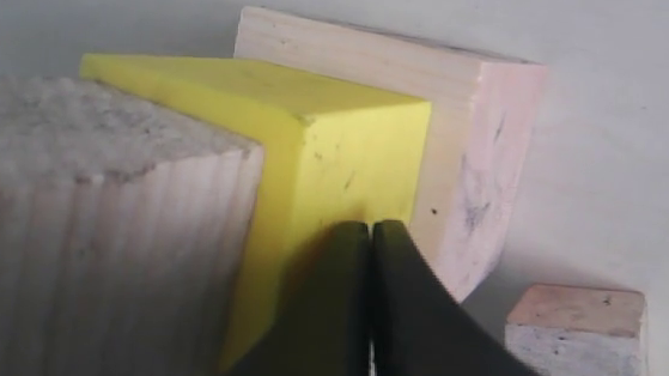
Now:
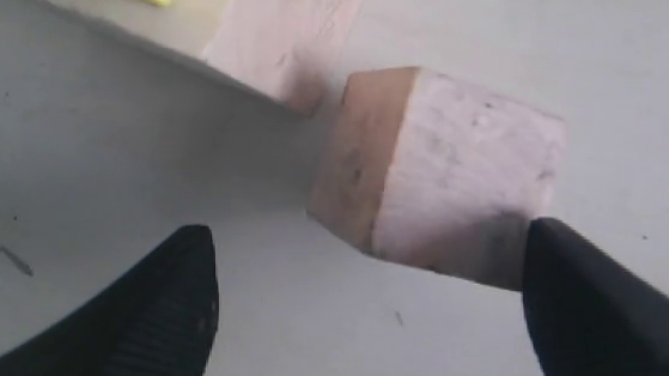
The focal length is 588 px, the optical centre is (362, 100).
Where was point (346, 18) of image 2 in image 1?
[511, 196]
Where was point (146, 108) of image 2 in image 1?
hidden
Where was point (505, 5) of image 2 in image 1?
[647, 168]
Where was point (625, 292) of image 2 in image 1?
on the gripper
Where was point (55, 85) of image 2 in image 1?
hidden
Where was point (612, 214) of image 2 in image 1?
out of view
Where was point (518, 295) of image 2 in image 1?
on the gripper
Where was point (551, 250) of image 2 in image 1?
on the gripper
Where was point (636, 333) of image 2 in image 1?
on the gripper
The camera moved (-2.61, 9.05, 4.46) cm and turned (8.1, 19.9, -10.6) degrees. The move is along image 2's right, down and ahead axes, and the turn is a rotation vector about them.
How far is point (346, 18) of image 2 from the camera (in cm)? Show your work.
Match in image 1: (511, 196)
Lens distortion: small
With the camera's turn undone = (511, 196) rotated by (-8.1, -19.9, 10.6) degrees = (278, 289)
Disparity in y = 289 - 18 = 271 px
Pixels from centre = 289 - 100 = 189 px
Depth = (focal length × move down - pixels from centre × move ahead) / disparity = (588 × 9.05 - 189 × 4.46) / 271 = (5321.4 - 842.94) / 271 = 4478.46 / 271 = 16.5 cm
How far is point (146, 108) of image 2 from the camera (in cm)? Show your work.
Match in image 1: hidden, so can't triangulate
Depth ≈ 18.2 cm
